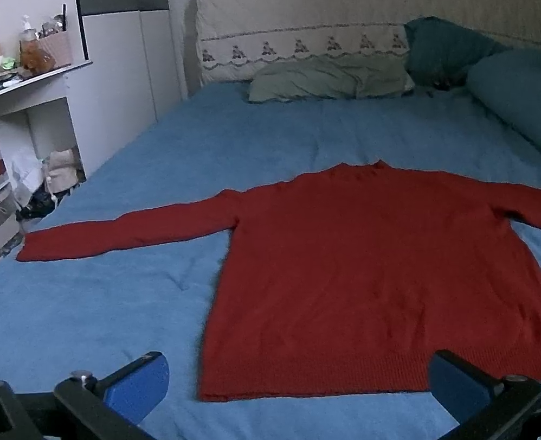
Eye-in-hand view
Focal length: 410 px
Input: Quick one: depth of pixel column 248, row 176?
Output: 82.7 cm.
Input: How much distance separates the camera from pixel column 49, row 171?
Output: 115.0 cm.
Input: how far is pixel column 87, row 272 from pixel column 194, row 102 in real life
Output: 117.3 cm.
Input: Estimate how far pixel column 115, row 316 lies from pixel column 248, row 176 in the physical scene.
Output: 44.2 cm.
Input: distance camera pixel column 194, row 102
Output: 159.5 cm.
